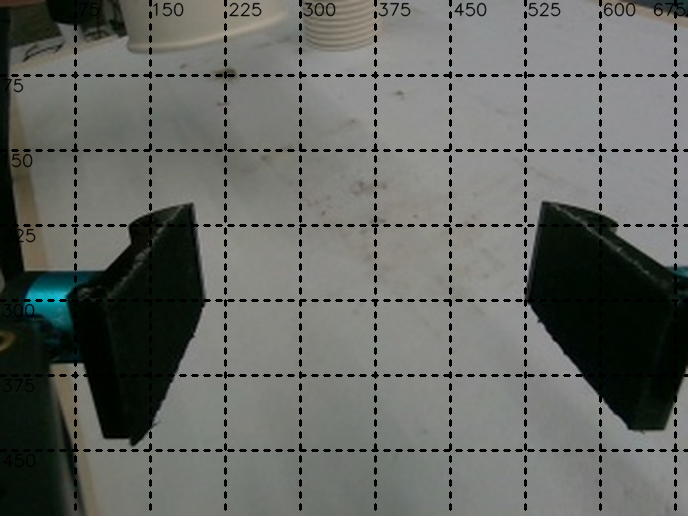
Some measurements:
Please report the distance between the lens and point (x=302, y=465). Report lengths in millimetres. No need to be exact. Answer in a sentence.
Point (x=302, y=465) sits 165 millimetres from the camera.
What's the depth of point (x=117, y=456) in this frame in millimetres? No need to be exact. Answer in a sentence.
In this image, the depth of point (x=117, y=456) is roughly 172 millimetres.
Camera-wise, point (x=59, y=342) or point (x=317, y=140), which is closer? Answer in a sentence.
Between point (x=59, y=342) and point (x=317, y=140), the one more in the foreground is point (x=59, y=342).
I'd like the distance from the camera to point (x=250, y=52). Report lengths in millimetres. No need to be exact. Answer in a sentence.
The estimated depth of point (x=250, y=52) from the camera is 429 millimetres.
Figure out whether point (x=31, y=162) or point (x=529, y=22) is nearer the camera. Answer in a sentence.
Looking at point (x=529, y=22) and point (x=31, y=162), what sits nearer the lens is point (x=31, y=162).
